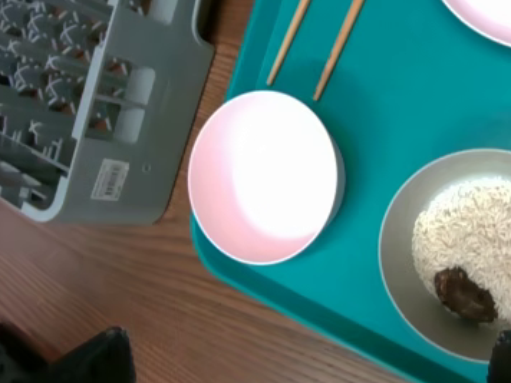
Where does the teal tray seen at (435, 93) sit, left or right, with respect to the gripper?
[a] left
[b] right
b
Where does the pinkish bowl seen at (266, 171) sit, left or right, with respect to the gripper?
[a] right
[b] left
b
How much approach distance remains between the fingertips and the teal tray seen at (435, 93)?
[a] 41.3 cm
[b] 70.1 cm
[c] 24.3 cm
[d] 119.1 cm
c
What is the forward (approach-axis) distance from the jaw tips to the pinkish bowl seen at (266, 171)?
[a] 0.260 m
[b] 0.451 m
a
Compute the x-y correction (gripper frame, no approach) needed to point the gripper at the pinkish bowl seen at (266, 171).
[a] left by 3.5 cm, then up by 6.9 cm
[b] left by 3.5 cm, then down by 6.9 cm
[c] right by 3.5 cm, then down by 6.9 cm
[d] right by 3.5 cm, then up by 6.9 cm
b
